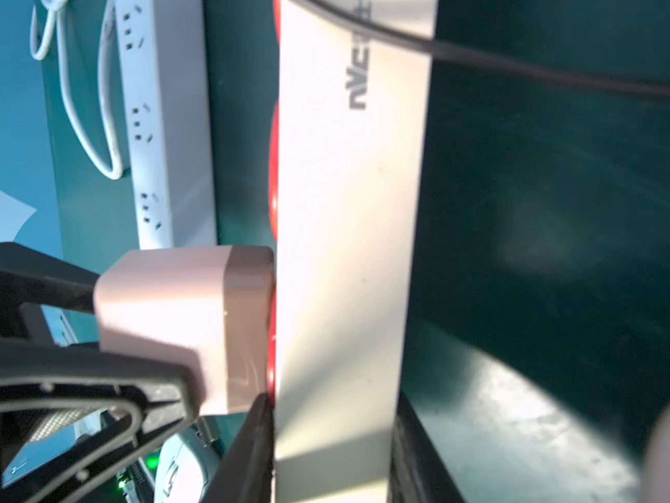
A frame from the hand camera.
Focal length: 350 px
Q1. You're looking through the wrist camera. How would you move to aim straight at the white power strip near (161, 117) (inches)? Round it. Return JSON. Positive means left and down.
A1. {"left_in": 3, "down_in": -2}

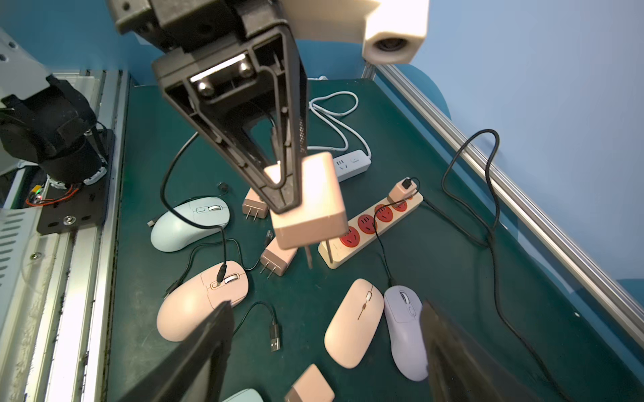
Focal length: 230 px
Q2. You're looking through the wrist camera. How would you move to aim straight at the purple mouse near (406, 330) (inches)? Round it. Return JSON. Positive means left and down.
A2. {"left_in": -5, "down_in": 9}

